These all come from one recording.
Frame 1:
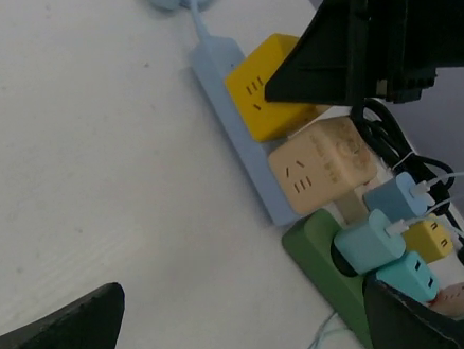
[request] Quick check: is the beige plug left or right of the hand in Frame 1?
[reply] right
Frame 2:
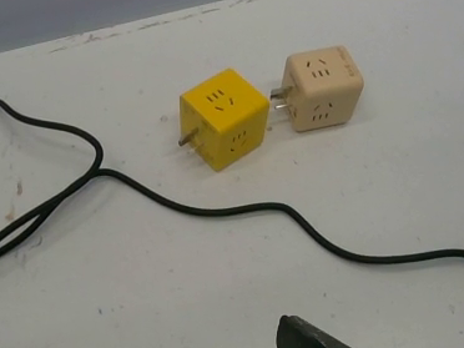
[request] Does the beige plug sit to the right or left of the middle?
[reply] right
